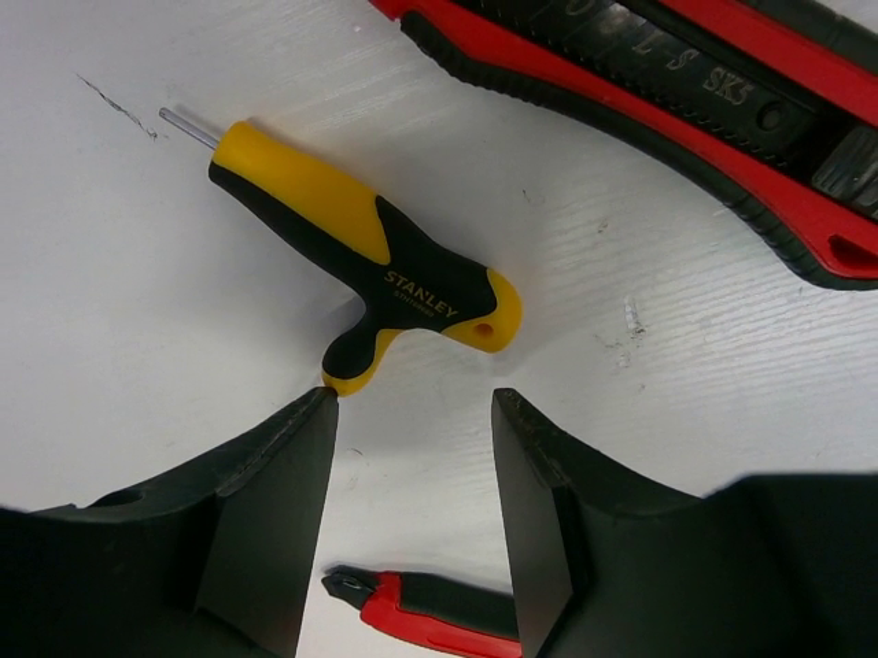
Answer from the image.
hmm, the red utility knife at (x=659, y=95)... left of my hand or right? right
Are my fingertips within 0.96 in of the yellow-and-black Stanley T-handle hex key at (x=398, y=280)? No.
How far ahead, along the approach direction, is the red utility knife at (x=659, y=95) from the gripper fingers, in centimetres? 1.2
